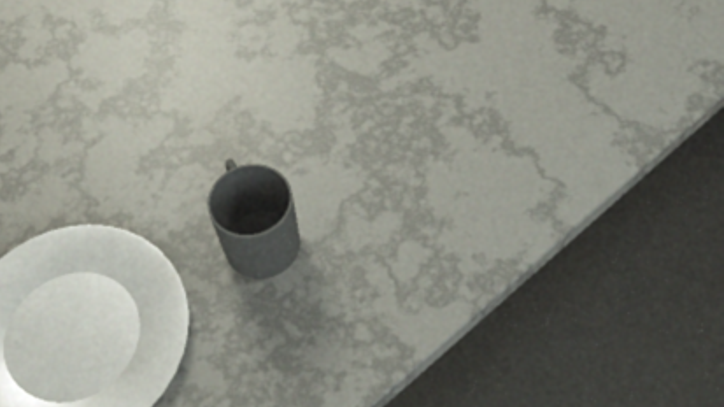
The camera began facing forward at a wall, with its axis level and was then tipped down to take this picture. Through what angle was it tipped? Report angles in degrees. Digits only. 59
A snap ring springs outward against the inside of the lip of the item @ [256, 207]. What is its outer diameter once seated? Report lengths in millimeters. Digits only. 85
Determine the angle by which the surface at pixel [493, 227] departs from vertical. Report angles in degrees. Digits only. 90
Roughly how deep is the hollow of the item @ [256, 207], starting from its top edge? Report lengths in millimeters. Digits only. 92
